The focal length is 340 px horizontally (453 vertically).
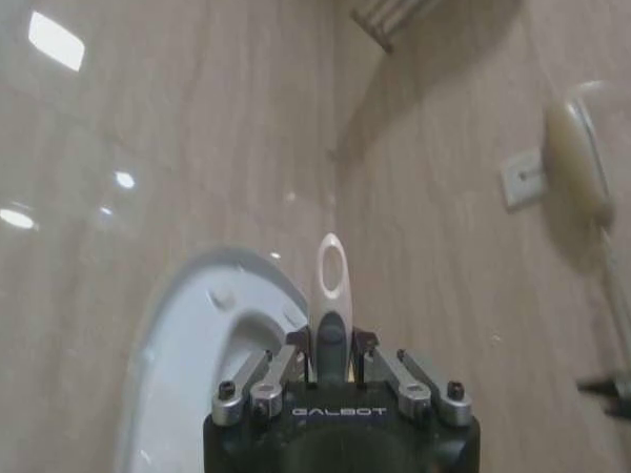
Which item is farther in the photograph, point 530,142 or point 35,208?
point 530,142

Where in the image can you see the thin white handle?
(328,283)

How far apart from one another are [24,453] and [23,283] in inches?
8.06

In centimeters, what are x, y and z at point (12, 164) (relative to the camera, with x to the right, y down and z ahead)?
(-54.1, -9.6, 61.1)

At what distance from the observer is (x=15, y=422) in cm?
53.6

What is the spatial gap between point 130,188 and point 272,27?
0.732 metres

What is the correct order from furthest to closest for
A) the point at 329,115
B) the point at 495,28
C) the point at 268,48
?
the point at 329,115 → the point at 268,48 → the point at 495,28

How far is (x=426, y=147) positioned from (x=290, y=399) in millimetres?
945

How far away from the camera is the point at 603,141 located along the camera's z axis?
66.7 centimetres

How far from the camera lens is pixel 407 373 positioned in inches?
5.75

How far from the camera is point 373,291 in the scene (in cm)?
101.2

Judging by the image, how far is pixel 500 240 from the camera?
2.561ft

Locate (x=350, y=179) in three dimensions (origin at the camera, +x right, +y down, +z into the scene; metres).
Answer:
(0.125, -0.151, 1.205)

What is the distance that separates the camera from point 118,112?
0.763 meters

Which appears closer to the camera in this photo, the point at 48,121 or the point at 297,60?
the point at 48,121

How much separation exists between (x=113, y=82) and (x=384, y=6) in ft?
2.894

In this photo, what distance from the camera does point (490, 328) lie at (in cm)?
74.9

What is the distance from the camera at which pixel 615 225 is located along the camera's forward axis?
625mm
